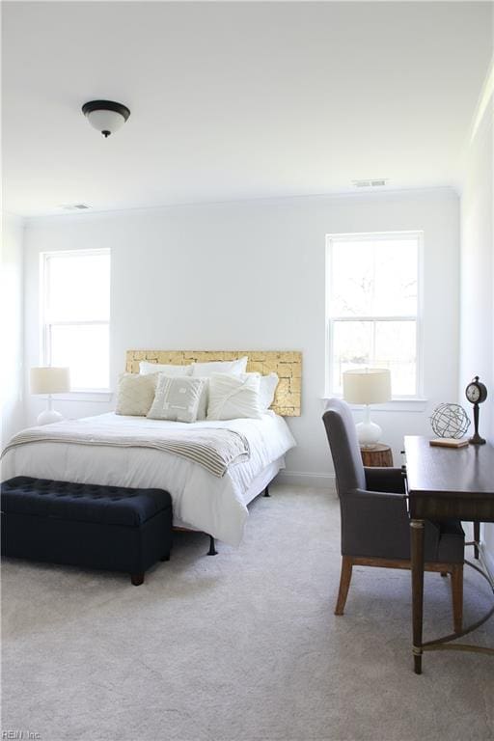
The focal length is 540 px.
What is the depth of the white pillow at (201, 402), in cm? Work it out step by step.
Opposite edges: (205, 378), (201, 420)
Real span ≈ 35.8 cm
Span in the image = √((205 − 201)² + (420 − 378)²) = 42 px
Distance = focal length × real span / span in the image = 540 × 35.8 / 42 = 460.3 cm
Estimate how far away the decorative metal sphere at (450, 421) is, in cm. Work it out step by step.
Opposite edges: (430, 421), (470, 421)
Real span ≈ 28.9 cm
Span in the image = 470 − 430 = 40 px
Distance = focal length × real span / span in the image = 540 × 28.9 / 40 = 390.1 cm
